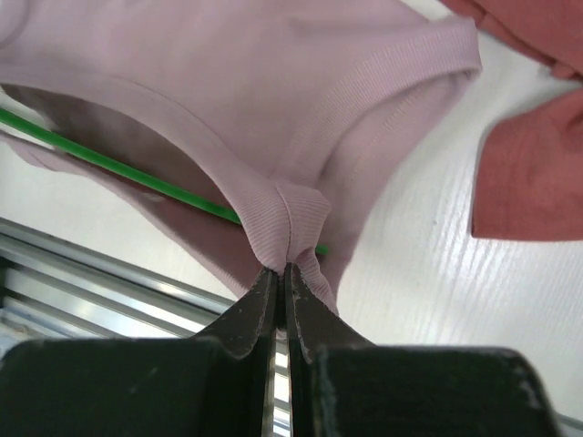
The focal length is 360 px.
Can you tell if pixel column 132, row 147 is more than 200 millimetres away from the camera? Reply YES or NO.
YES.
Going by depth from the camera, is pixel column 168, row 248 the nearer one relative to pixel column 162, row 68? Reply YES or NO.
NO.
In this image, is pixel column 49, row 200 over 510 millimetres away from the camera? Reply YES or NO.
NO.
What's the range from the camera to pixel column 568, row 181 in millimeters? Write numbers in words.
Two hundred two millimetres.
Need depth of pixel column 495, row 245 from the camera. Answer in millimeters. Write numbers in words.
Two hundred thirty-three millimetres.
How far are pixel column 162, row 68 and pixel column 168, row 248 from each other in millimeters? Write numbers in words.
One hundred thirty-nine millimetres.
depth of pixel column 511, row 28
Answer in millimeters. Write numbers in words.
Two hundred four millimetres.
